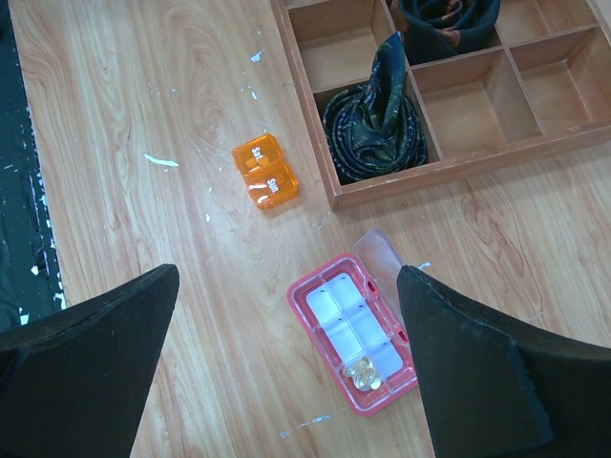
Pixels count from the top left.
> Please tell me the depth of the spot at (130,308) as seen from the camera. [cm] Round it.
around 11 centimetres
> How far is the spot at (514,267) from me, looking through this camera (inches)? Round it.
around 12 inches
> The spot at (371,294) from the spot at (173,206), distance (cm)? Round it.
around 19 centimetres
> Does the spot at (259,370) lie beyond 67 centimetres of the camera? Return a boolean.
false
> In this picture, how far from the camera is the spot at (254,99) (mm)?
around 352 millimetres
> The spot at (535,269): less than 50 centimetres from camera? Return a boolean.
true
